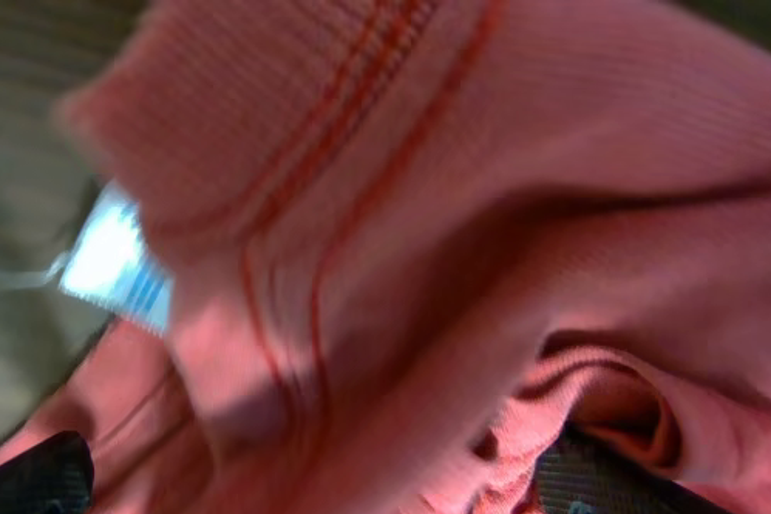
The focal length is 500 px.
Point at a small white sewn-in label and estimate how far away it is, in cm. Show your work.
Pixel: (115, 277)
Opposite edges: (79, 233), (164, 270)
Size in pixels = sqrt((164 - 79)**2 + (270 - 233)**2) = 93 px
Physical size ~ 1.4 cm
Distance = focal length * physical size / size in pixels = 500 * 1.4 / 93 = 7.5 cm
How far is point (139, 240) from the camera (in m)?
0.076
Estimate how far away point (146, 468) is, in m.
0.100
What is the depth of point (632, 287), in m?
0.073
